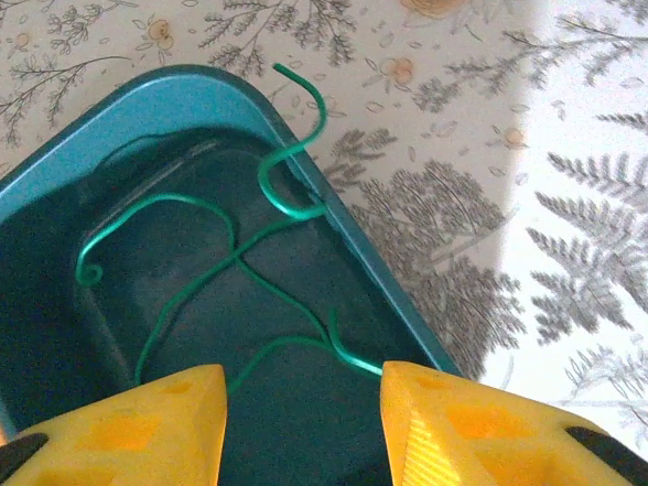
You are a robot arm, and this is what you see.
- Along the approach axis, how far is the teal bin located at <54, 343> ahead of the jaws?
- 0.098 metres
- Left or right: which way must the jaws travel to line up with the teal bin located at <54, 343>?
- left
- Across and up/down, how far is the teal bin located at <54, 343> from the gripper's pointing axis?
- left: 0.122 metres / down: 0.073 metres
